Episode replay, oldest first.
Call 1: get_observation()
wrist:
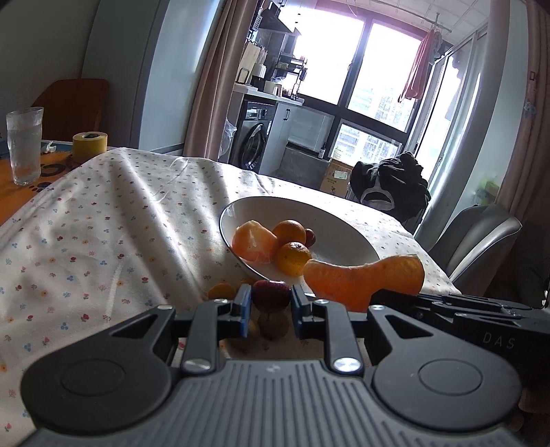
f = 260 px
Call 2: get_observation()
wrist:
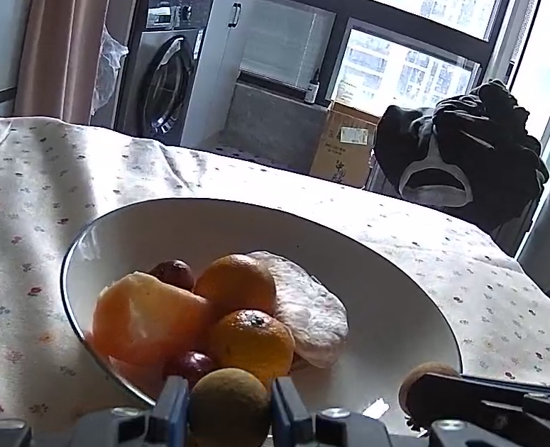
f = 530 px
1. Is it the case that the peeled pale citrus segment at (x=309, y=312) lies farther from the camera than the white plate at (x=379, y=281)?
No.
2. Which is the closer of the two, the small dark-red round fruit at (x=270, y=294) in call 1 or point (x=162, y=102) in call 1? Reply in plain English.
The small dark-red round fruit at (x=270, y=294) in call 1, it seems.
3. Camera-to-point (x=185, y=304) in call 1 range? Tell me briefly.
Maybe 0.208 meters.
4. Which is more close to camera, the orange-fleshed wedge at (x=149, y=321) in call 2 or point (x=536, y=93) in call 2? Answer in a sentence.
It looks like the orange-fleshed wedge at (x=149, y=321) in call 2 is nearer.
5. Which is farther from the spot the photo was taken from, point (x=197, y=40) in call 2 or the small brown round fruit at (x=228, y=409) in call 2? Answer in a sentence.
Point (x=197, y=40) in call 2, it's more distant.
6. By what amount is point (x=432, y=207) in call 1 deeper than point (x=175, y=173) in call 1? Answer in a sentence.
I'd say 0.730 meters.
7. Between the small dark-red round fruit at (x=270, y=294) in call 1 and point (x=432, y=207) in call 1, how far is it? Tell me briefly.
Looks like 1.377 meters.
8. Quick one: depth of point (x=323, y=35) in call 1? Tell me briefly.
Around 2.218 meters.
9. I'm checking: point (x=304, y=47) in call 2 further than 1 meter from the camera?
Yes.
